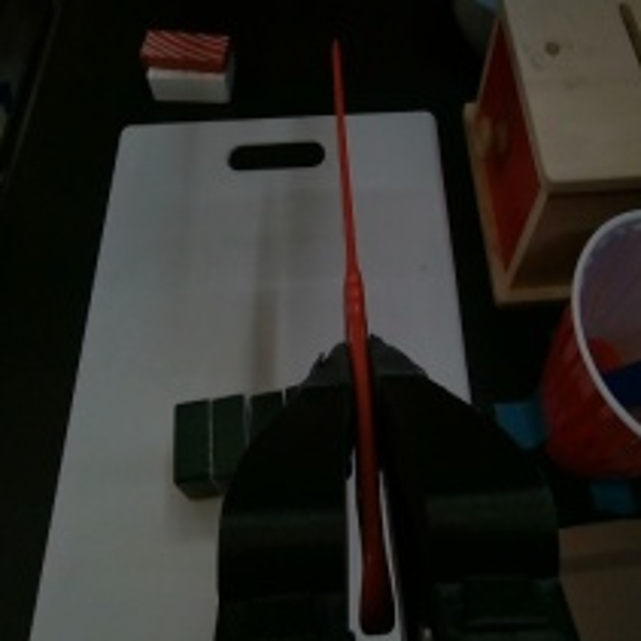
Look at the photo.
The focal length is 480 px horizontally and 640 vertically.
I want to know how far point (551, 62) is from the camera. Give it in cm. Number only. 28.3
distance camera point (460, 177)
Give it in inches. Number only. 15.6
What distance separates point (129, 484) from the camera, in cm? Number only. 31.4
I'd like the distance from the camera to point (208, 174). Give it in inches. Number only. 16.0
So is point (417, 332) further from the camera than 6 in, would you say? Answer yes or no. yes
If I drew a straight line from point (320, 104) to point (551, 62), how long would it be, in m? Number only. 0.209
